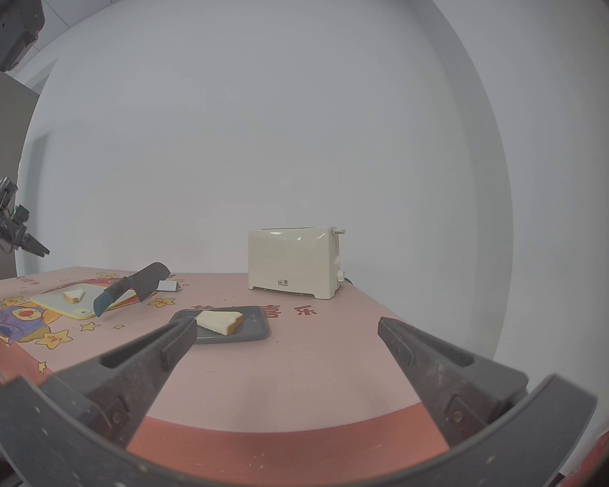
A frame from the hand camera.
Need depth of pixel (x=348, y=216) from the camera. Measure in centimetres.
Answer: 74.2
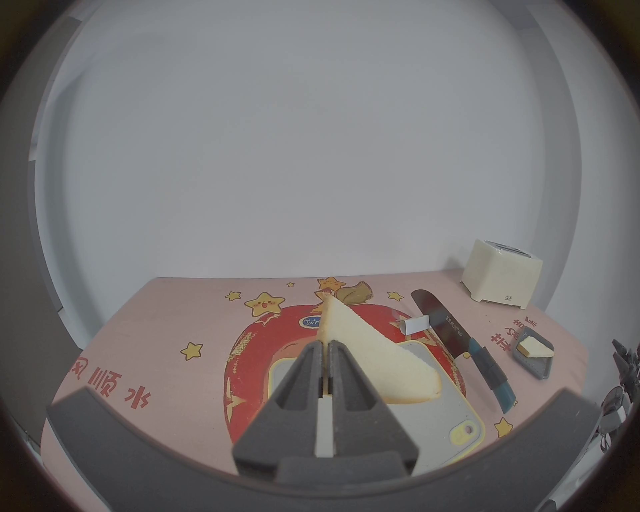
Need depth of pixel (x=201, y=118) from the camera. Measure in centimetres.
Answer: 28.0
